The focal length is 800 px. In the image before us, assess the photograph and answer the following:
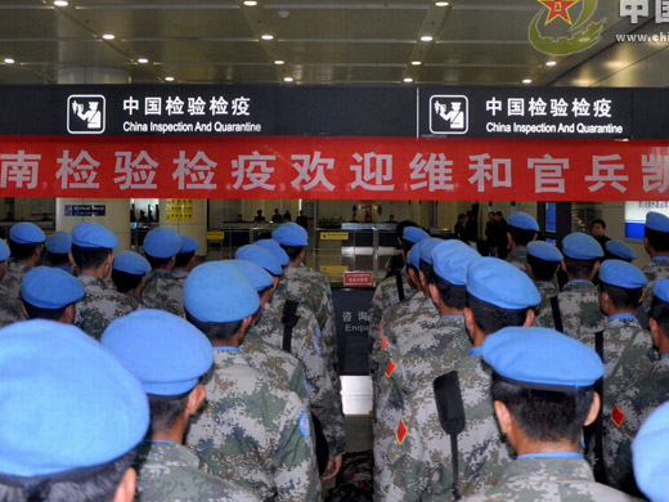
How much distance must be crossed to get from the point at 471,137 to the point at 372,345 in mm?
1894

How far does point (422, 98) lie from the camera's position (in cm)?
581

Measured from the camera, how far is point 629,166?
20.1 feet

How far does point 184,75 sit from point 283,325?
39.9ft

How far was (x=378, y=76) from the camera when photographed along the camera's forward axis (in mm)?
15504

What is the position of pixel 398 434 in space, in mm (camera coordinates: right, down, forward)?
(198, 569, 2482)

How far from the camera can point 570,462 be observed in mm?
1702

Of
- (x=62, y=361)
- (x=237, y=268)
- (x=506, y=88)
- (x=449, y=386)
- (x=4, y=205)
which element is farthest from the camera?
(x=4, y=205)

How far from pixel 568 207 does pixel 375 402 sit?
37.8 ft

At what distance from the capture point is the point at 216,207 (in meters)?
25.7

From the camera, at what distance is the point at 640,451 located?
1.00 m

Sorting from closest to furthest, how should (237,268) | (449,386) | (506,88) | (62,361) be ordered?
1. (62,361)
2. (449,386)
3. (237,268)
4. (506,88)

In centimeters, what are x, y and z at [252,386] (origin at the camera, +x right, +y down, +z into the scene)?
(-24, 41, 239)

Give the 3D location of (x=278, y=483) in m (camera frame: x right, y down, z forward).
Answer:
(-0.17, 0.70, 2.41)

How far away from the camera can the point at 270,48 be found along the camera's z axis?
1301cm

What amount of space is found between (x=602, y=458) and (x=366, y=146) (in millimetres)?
3300

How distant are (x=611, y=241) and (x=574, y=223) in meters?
10.2

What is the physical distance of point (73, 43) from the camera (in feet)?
41.3

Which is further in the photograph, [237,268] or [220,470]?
[237,268]

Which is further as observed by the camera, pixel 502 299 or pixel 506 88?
pixel 506 88

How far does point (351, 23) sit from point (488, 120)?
234 inches

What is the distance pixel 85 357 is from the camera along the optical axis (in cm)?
104

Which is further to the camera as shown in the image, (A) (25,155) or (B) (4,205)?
(B) (4,205)
